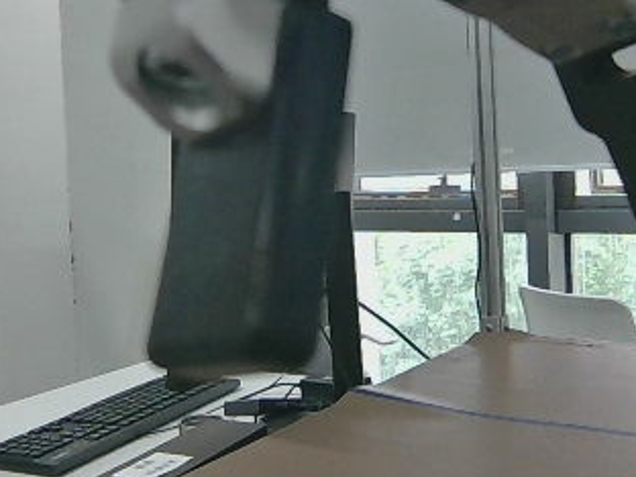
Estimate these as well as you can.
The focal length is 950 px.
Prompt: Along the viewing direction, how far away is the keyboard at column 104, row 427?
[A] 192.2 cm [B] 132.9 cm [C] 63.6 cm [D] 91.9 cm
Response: B

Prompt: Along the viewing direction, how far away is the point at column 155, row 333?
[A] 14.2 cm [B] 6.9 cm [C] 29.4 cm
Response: A

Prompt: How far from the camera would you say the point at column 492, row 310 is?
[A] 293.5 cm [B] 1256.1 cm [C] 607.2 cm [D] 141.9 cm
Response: D

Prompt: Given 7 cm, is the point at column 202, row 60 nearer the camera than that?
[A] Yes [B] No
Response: B

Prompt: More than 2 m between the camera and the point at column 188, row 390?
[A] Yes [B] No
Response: B

